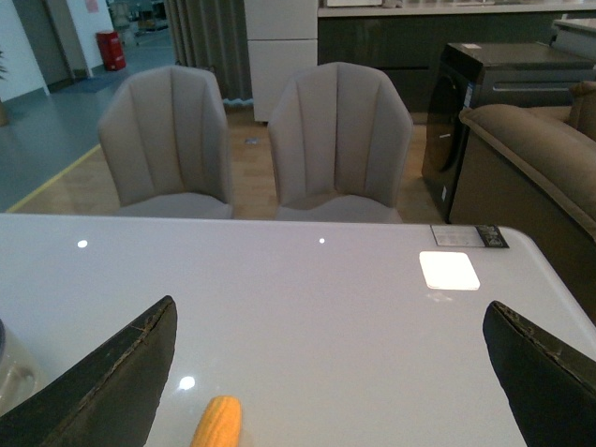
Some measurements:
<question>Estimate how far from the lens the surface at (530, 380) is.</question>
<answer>Seen from the camera, the surface at (530, 380) lies at a depth of 0.082 m.</answer>
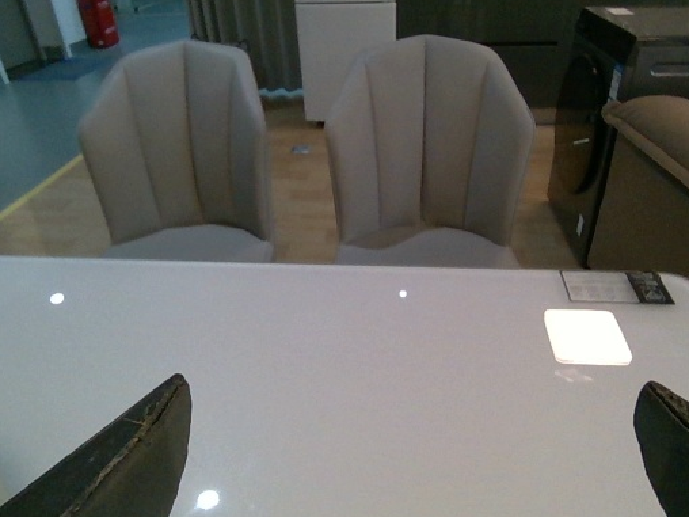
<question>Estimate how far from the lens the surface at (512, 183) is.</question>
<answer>Seen from the camera, the surface at (512, 183) lies at a depth of 1.160 m.</answer>
